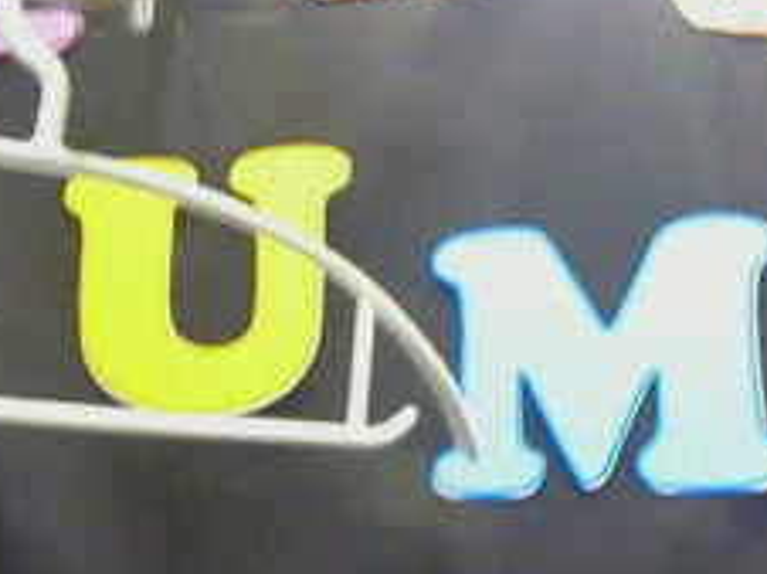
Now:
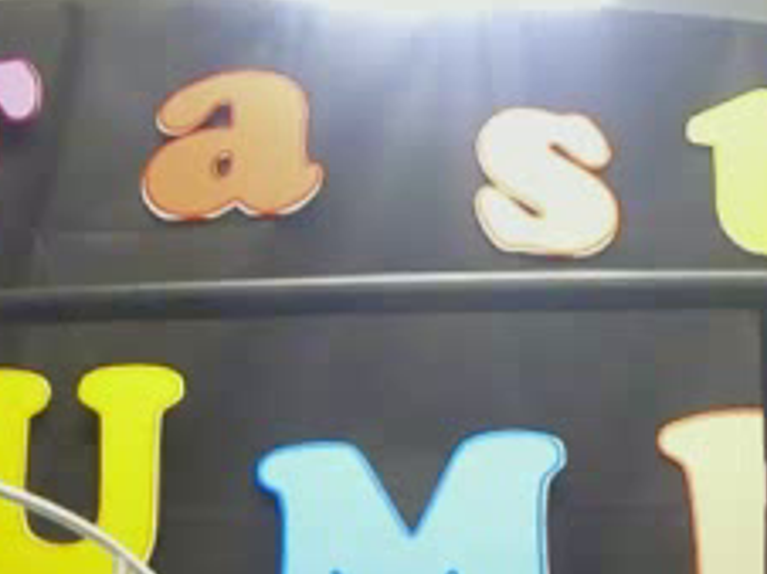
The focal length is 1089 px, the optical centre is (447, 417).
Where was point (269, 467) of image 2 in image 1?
[445, 255]
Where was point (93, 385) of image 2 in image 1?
[247, 169]
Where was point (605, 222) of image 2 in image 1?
out of view
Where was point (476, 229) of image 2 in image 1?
[667, 5]
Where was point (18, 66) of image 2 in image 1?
out of view
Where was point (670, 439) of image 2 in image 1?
out of view
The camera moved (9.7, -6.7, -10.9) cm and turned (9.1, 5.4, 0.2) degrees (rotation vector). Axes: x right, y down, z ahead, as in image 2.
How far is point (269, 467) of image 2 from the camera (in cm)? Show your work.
In image 1: (445, 255)
Lens distortion: too large to triangulate
Depth ≈ 118.7 cm
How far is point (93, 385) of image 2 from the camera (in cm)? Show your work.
In image 1: (247, 169)
Lens distortion: too large to triangulate
Depth ≈ 121.4 cm
